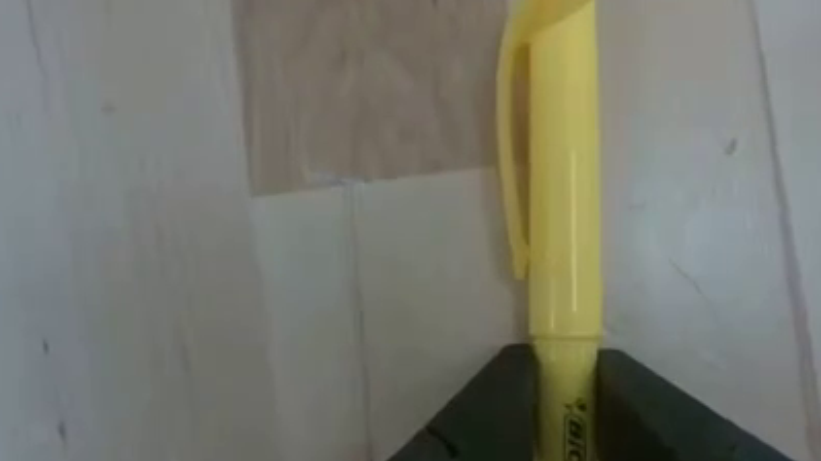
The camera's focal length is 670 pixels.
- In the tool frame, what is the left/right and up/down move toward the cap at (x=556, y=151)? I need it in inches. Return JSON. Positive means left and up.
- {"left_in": 0.1, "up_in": 1.4}
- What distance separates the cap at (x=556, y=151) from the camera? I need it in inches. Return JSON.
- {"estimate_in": 3.8}
